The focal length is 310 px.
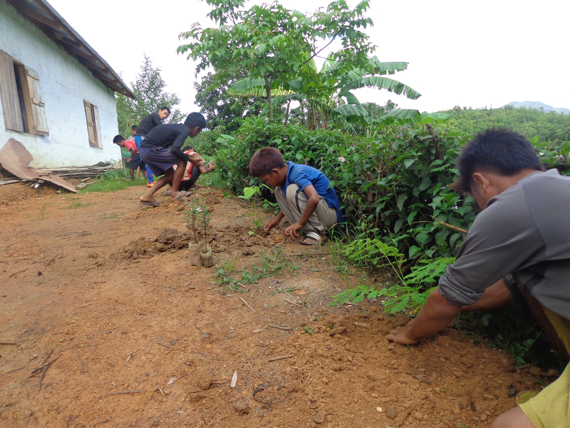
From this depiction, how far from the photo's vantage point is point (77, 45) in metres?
8.23

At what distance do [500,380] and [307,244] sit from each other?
1.97 meters

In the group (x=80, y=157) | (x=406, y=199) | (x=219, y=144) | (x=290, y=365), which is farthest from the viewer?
(x=219, y=144)

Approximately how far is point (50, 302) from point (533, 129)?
321cm

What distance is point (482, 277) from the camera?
113 cm

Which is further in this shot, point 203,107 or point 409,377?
point 203,107

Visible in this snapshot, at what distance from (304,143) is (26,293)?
3.34 m

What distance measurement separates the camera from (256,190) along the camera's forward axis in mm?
4164

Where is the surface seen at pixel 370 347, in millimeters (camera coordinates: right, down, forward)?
(444, 691, 1594)

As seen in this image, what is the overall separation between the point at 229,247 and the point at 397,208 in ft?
5.28

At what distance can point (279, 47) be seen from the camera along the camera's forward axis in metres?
5.56

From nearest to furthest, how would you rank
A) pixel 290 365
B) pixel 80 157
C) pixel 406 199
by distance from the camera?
pixel 290 365
pixel 406 199
pixel 80 157

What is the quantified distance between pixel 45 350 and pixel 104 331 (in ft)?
0.92

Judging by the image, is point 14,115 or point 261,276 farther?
point 14,115

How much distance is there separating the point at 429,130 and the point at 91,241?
3.45 meters

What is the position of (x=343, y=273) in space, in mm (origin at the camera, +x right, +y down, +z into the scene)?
(471, 479, 2480)

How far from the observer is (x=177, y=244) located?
3.08m

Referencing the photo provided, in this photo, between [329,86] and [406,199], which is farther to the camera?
[329,86]

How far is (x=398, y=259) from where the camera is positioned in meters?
2.45

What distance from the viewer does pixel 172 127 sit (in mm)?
5070

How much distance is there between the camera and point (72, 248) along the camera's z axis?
3146mm

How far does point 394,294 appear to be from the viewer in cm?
171

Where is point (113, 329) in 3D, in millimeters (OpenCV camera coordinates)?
(-1023, 686, 1842)
